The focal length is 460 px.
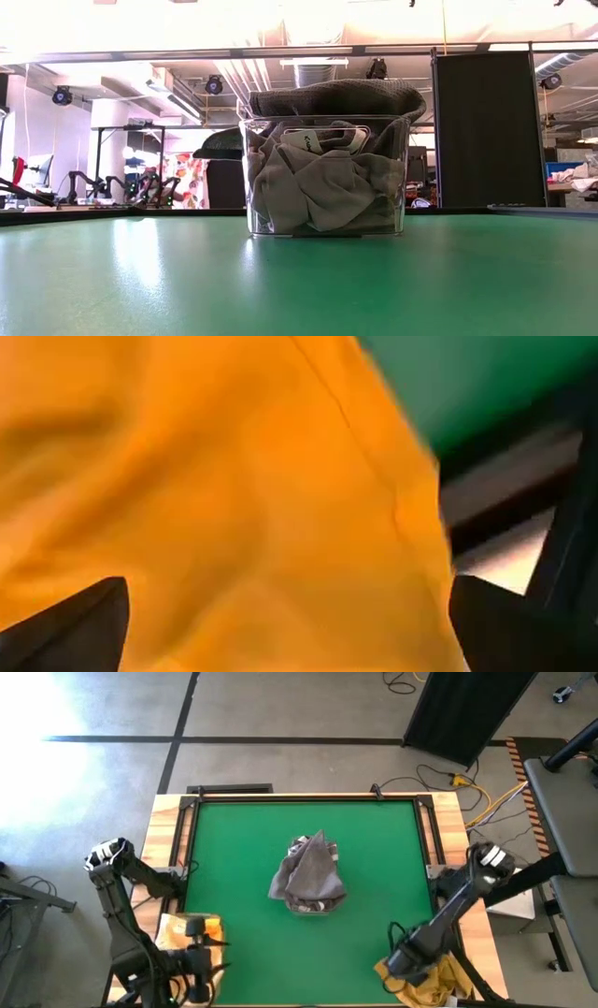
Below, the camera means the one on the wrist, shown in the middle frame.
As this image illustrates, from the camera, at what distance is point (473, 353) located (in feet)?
0.503

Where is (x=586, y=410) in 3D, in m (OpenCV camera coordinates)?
(0.098, -0.032, 0.167)

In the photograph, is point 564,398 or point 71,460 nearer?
point 71,460

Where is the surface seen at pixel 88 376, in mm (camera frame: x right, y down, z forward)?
(-54, -33, 116)

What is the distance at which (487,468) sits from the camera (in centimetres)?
18.7

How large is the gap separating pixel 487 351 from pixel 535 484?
0.229ft

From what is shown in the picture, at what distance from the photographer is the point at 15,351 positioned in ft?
0.364

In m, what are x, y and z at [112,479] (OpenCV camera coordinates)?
(-0.052, -0.007, 0.125)

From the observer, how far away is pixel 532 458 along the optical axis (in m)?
0.185

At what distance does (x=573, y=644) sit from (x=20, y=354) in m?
0.134

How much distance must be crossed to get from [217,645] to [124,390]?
0.256 ft

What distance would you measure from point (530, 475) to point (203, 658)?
0.479ft

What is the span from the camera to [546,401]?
0.562 feet

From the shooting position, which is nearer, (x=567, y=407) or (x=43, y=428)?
(x=43, y=428)

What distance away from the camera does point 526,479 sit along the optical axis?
0.194 meters

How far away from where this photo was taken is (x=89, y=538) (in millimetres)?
134

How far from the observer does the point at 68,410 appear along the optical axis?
120 millimetres

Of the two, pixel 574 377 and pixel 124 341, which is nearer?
pixel 124 341

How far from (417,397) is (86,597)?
12.6cm

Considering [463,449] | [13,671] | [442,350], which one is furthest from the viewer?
[463,449]

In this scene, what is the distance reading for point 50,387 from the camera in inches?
4.61

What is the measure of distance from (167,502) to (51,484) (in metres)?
0.033

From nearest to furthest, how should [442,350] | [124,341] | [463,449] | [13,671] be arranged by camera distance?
[13,671], [124,341], [442,350], [463,449]
